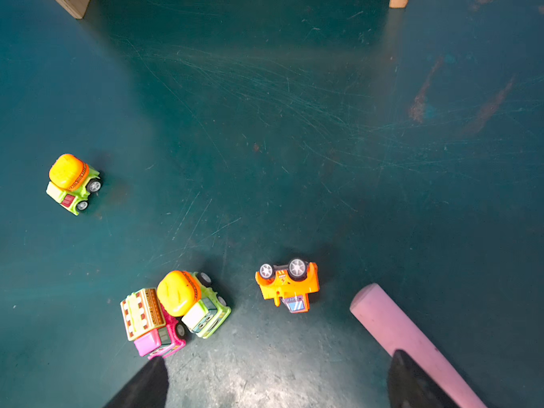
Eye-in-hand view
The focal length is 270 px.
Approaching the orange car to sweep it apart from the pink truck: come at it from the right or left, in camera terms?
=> Left.
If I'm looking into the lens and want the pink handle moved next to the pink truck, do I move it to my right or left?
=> Right.
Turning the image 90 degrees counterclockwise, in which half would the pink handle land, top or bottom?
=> Top.
